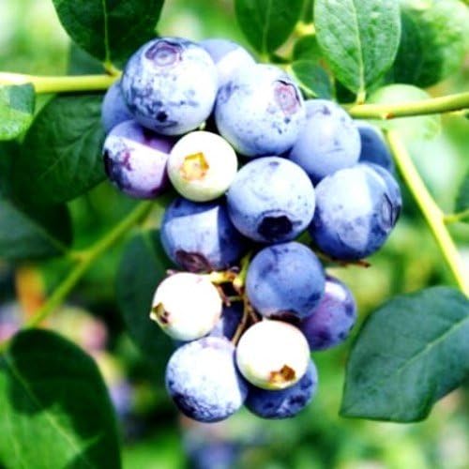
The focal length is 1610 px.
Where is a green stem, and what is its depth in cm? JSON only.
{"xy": [88, 262], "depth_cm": 33.6}
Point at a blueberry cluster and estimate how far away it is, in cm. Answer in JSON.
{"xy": [246, 218], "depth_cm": 25.1}
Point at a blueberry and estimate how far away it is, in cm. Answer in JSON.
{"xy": [170, 85], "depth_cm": 25.3}
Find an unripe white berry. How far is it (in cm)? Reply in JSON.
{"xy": [273, 355], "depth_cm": 25.1}
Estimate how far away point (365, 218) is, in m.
0.257
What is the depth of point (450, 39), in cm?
30.7
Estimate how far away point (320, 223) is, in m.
0.259
